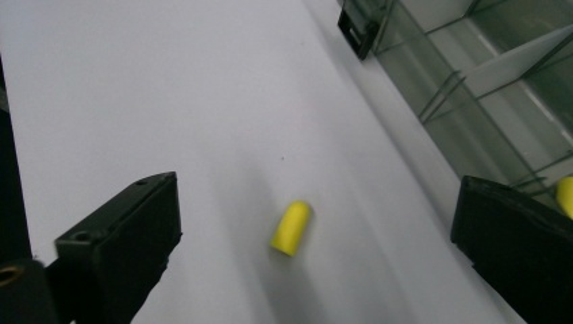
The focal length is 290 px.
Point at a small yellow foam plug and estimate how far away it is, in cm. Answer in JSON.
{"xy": [285, 240], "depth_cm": 12.8}
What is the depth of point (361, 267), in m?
0.13
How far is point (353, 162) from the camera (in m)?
0.15
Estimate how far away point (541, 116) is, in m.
0.15
